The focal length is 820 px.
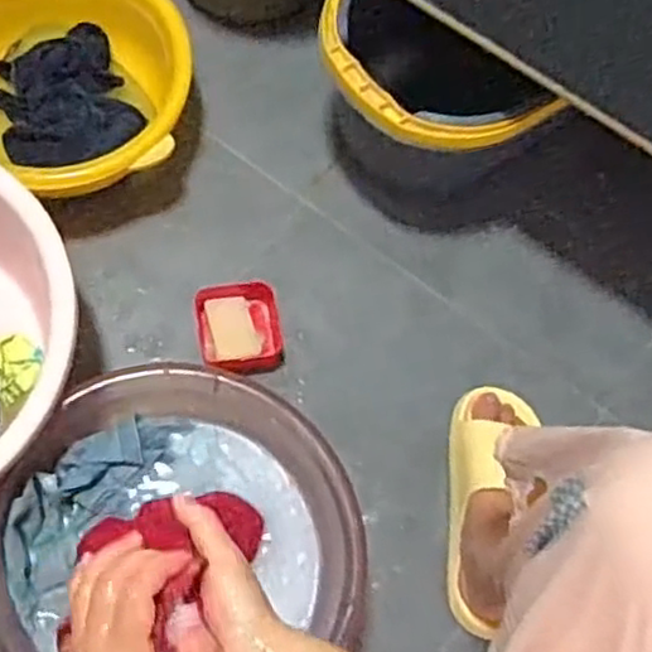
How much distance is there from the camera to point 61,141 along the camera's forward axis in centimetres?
93.2

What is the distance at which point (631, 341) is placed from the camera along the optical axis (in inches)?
37.84

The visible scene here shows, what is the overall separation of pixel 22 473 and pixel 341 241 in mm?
442

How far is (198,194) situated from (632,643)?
2.285ft

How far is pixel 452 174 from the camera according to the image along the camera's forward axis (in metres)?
0.96

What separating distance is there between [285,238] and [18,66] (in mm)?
377

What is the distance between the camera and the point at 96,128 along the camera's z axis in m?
0.94

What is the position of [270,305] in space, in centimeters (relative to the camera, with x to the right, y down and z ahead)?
(-6.1, -2.1, 88.9)

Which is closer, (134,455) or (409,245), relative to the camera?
(134,455)

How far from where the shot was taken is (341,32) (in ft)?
2.77

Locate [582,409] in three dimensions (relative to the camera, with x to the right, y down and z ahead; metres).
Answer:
(0.276, 0.092, 0.918)

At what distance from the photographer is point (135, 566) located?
0.42 m

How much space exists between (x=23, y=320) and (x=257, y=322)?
25.4 centimetres

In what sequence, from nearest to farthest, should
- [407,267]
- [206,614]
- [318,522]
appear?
[206,614], [318,522], [407,267]

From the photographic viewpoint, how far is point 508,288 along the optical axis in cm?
96.1

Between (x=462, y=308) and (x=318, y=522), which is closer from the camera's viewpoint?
(x=318, y=522)

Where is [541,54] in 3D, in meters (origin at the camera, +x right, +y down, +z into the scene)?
(0.184, -0.234, 0.749)

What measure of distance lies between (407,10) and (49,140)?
42.0cm

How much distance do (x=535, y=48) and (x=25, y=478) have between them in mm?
591

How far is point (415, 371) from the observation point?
92.5 centimetres

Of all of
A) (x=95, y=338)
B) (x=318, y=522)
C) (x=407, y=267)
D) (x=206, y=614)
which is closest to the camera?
(x=206, y=614)

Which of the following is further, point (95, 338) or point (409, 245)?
point (409, 245)

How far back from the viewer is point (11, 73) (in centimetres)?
95.0
